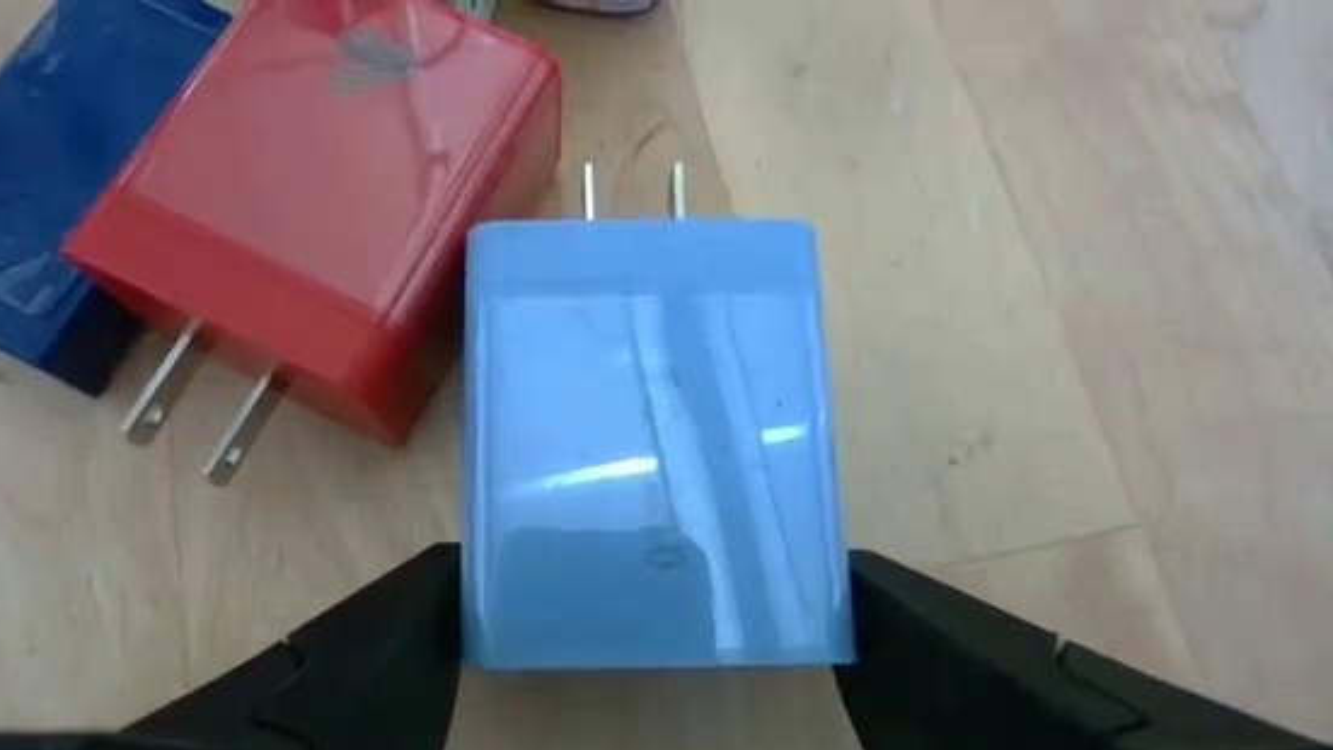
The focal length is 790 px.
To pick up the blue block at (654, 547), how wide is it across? 42 mm
